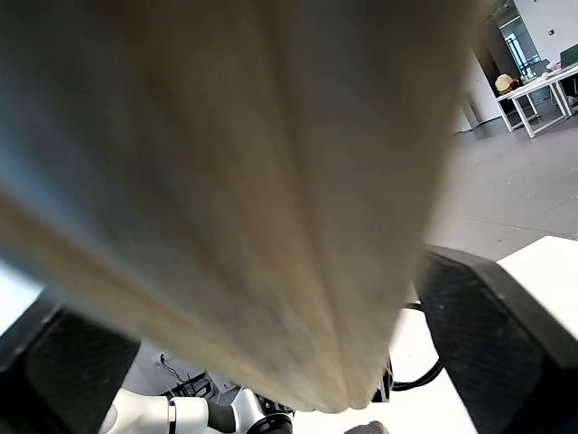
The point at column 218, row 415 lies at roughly 0.396 m from the camera.
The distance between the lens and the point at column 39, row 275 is 0.070 m.
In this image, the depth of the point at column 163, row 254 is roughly 0.072 m.
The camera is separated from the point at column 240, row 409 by 0.408 m.
